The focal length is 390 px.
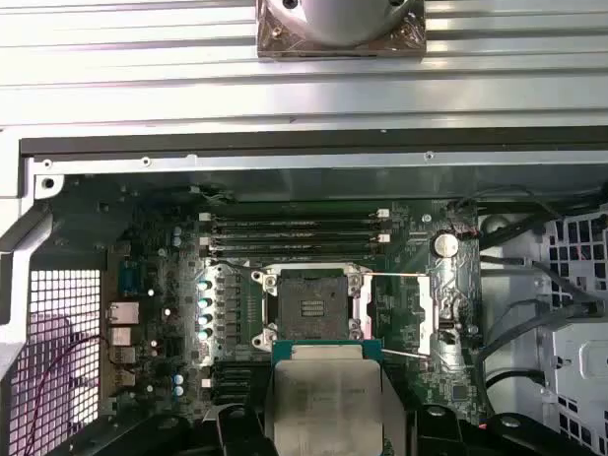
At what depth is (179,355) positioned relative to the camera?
0.328m

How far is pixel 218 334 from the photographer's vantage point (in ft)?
1.079

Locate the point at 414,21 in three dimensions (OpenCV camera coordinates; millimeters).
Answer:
(103, -193, 364)

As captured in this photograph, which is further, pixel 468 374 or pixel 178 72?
pixel 178 72

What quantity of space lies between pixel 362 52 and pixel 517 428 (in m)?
0.343

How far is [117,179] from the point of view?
0.836 ft

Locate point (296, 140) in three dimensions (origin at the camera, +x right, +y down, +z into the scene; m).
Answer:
(-0.004, -0.042, 0.190)

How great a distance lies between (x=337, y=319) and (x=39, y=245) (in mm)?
217

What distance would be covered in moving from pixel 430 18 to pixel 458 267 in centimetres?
24.1

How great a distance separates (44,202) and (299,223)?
0.188 meters

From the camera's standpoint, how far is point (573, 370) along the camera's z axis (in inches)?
9.57

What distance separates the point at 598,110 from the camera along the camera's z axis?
0.362 m

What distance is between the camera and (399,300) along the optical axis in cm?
32.9

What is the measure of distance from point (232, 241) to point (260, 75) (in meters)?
0.164

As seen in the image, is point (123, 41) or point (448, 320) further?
point (123, 41)

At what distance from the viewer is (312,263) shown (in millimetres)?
332

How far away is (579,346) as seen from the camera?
0.244m

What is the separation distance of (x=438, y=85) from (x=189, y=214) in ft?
0.849

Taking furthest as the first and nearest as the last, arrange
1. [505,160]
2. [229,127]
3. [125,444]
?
1. [229,127]
2. [505,160]
3. [125,444]

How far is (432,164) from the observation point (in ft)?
0.622

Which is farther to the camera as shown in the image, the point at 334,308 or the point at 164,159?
the point at 334,308

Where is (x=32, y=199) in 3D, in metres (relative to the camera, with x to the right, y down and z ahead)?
(-0.136, -0.014, 0.194)

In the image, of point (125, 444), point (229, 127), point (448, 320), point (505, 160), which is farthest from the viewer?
point (229, 127)
